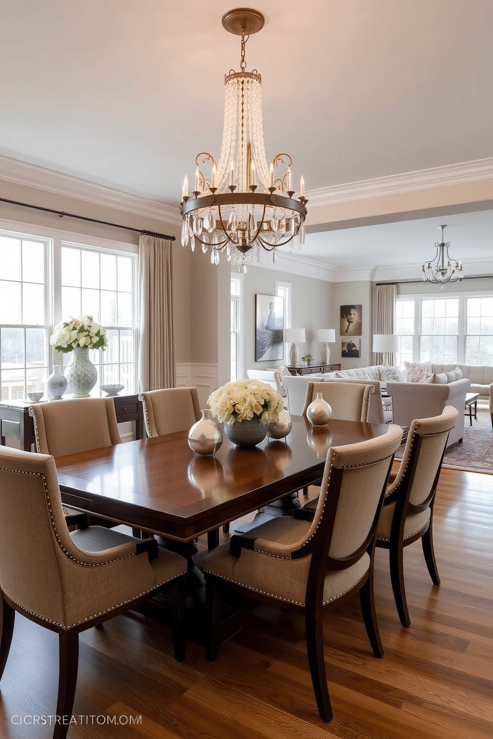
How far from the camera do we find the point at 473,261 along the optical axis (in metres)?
9.79

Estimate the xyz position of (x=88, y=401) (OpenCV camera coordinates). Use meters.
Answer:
(-0.91, 0.18, 3.04)

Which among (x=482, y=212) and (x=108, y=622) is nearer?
(x=108, y=622)

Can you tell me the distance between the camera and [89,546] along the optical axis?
6.99ft

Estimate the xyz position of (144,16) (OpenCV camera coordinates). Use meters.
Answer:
(-0.47, -1.63, 2.43)

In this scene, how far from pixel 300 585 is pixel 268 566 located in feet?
0.46

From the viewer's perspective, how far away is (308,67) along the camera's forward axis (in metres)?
2.87

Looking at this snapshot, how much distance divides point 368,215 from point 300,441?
2.96 metres

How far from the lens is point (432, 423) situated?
90.0 inches

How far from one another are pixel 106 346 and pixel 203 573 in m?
2.75

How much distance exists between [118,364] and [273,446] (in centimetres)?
317

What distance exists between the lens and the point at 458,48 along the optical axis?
2.69 meters

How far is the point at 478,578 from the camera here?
2.91 m

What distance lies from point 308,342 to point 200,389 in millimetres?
4404

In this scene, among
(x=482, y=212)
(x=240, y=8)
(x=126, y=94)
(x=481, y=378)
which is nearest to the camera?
(x=240, y=8)

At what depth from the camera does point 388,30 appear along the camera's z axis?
2.53 meters

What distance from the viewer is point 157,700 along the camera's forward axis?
190 cm

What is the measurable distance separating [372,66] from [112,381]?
374 centimetres

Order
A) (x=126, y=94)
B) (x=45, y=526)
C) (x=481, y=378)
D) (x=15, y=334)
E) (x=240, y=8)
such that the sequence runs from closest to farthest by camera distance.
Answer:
1. (x=45, y=526)
2. (x=240, y=8)
3. (x=126, y=94)
4. (x=15, y=334)
5. (x=481, y=378)

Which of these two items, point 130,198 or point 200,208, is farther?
point 130,198

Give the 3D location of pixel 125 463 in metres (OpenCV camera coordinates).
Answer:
(-0.55, 0.43, 2.40)

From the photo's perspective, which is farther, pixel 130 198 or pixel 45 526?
pixel 130 198

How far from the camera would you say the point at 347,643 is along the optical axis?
2.29 meters
